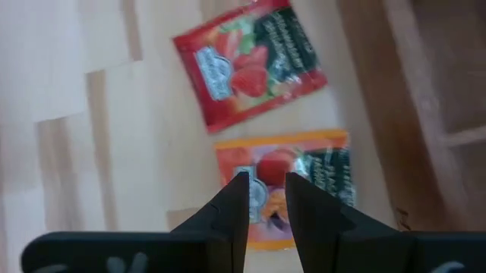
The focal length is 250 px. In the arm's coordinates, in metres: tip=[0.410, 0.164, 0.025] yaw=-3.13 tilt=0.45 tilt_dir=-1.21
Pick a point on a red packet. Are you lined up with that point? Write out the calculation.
Red packet: pixel (247, 53)
Spot straight below the gripper: (272, 173)
Gap right in the picture ≈ -0.014 m
Gap up in the picture ≈ 0.072 m
Picture right, in the arm's axes = (cos(yaw), sin(yaw)) = (cos(-3.13), sin(-3.13)) = (-1.000, -0.012)
Picture up, in the arm's axes = (-sin(yaw), cos(yaw)) = (0.012, -1.000)
Move = gap right × picture right + gap up × picture up = -0.014 × (-1.000, -0.012) + 0.072 × (0.012, -1.000) = (0.015, -0.072) m
Goal = tip + move = (0.410, 0.164) + (0.015, -0.072) = (0.425, 0.092) m
Length of the move = √(0.015² + (-0.072)²) = 0.074 m
Lined up (within 0.02 m)? 0.074 ≥ 0.02, so no
